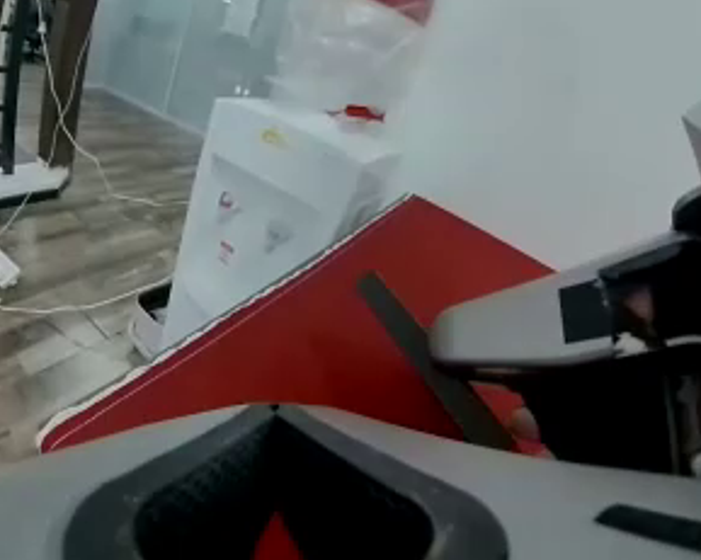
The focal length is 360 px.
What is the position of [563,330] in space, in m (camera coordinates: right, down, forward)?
(0.068, 0.017, 0.114)

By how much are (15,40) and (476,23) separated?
1714 millimetres

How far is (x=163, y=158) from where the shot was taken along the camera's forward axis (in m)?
2.373

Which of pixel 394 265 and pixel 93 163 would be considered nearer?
pixel 394 265

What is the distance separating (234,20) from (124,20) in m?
1.631

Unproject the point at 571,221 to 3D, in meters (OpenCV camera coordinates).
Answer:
(0.466, -0.110, 0.734)

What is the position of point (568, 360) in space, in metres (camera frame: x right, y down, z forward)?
(0.068, 0.026, 0.110)

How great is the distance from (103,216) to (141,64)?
2.841 m

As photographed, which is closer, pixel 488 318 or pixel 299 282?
pixel 488 318

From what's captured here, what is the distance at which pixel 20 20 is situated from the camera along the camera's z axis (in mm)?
865

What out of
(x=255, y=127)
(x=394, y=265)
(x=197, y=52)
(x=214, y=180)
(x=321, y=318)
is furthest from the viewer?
(x=197, y=52)

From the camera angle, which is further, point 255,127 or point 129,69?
point 129,69

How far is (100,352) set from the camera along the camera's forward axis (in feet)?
3.135

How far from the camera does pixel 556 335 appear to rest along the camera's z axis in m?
0.115

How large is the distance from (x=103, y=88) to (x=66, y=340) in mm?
4035

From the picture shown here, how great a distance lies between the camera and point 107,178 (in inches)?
71.39

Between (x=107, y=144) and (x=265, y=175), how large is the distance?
247.0 cm

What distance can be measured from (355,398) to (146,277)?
1351 millimetres

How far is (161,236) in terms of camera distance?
1590mm

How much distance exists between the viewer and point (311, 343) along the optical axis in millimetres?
281

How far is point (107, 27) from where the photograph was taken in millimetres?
2996

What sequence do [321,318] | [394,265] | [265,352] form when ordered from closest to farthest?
[265,352]
[321,318]
[394,265]

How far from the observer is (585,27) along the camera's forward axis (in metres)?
0.590
